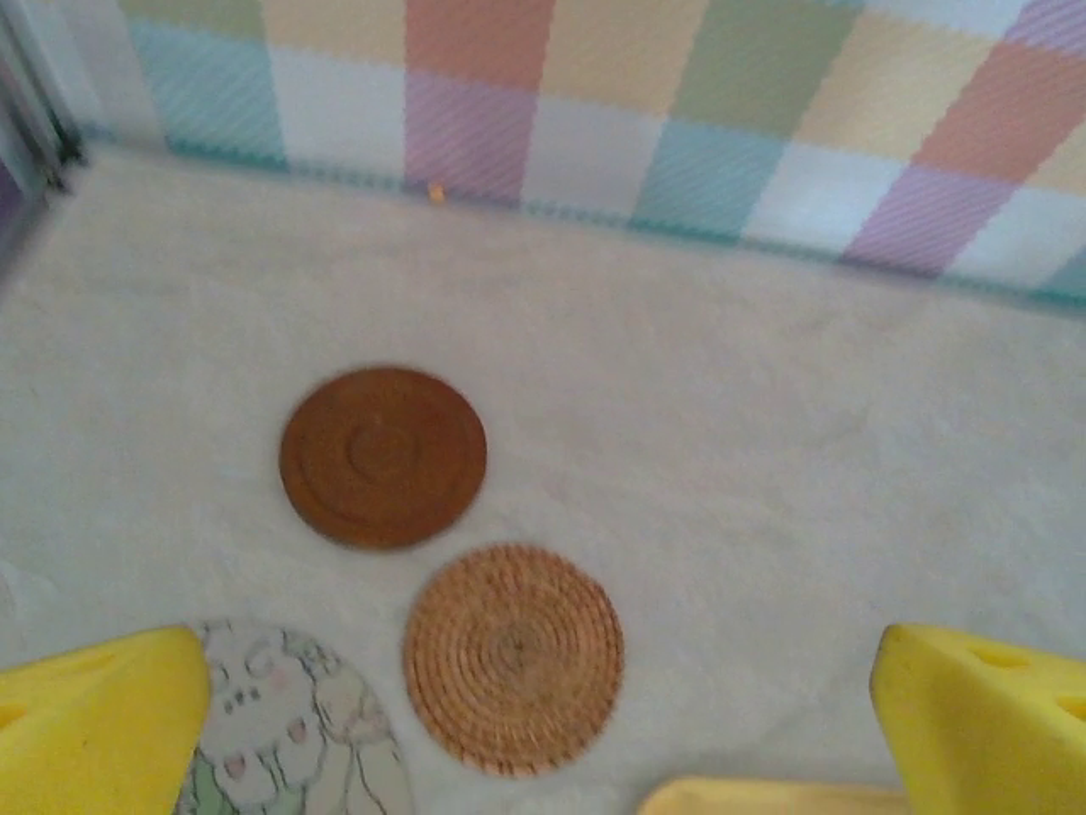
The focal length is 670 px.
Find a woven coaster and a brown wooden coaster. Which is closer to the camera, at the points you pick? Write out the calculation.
Woven coaster: pixel (511, 657), depth ~ 32.0 cm
Brown wooden coaster: pixel (384, 455), depth ~ 36.0 cm
Depths: 32.0 < 36.0
Closer to the camera: woven coaster
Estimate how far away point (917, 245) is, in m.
0.518
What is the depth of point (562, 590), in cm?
34.1
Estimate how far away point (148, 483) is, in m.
0.339
